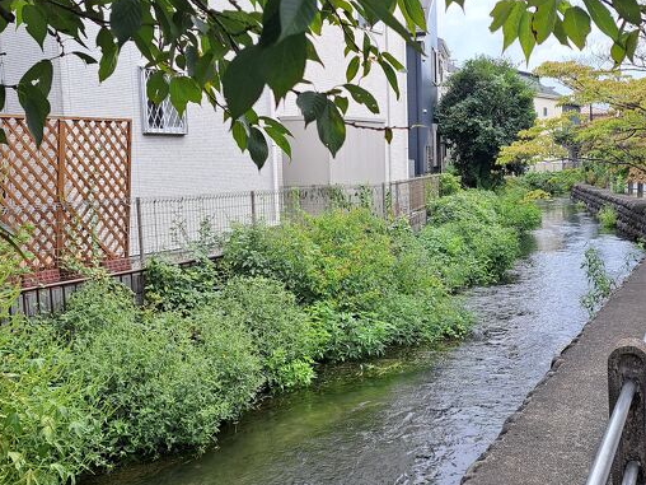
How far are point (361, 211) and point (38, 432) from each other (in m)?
9.00

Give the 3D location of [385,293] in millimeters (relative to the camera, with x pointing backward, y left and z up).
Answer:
(-11747, -1004, -811)

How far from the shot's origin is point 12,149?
8.09 m

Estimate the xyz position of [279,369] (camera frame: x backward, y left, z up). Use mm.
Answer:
(-8966, 533, -1547)

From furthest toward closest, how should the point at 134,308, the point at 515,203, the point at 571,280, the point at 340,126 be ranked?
the point at 515,203
the point at 571,280
the point at 134,308
the point at 340,126

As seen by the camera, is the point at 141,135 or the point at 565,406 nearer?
the point at 565,406

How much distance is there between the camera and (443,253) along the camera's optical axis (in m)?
16.5

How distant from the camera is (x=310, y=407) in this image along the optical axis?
8426mm

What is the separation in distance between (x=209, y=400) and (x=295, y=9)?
6.83m

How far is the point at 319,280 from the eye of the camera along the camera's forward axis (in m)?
10.9

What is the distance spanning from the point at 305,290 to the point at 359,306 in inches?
35.3

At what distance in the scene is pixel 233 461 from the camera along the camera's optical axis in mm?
6951

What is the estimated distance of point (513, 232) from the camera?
21713 millimetres

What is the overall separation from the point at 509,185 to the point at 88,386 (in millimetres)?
29591

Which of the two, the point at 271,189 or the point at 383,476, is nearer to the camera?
the point at 383,476

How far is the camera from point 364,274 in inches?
460

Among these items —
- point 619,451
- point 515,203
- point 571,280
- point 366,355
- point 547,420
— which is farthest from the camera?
point 515,203

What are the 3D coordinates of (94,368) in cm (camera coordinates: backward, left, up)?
(-683, 211, -116)

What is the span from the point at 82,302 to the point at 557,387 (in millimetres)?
4961

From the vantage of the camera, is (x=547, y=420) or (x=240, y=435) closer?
(x=547, y=420)

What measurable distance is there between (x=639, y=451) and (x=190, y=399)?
460 centimetres

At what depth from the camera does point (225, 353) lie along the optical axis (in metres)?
7.94

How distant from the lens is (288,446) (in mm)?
7298
